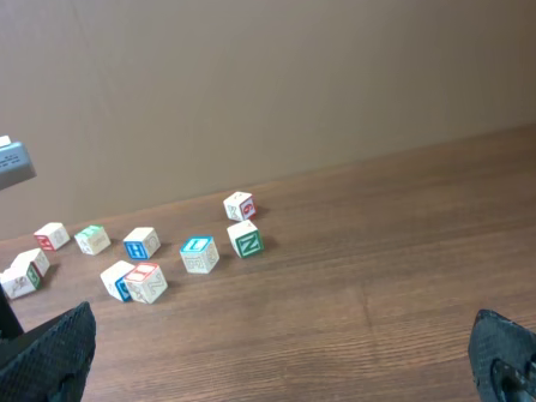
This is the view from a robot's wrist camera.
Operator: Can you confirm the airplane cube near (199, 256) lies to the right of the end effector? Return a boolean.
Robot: False
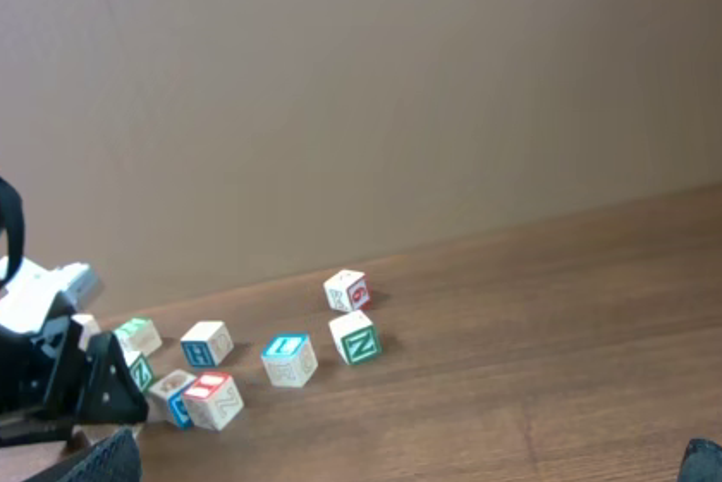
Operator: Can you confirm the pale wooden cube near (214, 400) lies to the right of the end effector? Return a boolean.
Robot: False
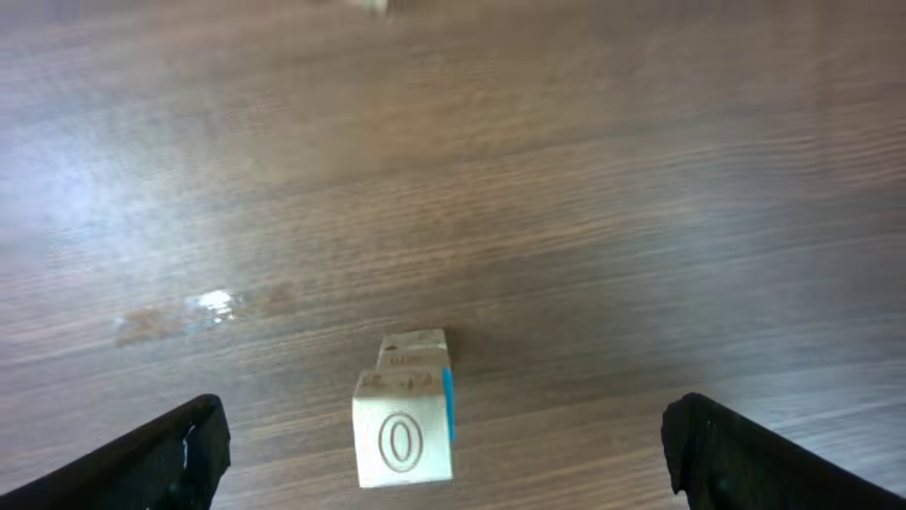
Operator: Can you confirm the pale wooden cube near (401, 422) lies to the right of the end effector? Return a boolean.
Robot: False
